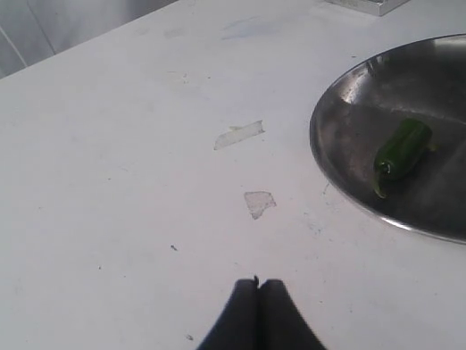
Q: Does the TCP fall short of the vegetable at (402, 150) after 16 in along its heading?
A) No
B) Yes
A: A
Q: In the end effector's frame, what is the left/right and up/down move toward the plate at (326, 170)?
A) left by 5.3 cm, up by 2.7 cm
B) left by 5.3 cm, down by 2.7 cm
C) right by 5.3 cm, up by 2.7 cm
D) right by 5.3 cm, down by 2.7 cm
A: D
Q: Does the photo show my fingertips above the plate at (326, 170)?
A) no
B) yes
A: A
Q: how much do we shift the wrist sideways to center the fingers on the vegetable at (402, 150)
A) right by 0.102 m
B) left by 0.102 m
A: A
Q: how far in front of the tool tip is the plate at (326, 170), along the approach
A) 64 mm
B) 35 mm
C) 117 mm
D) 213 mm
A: D
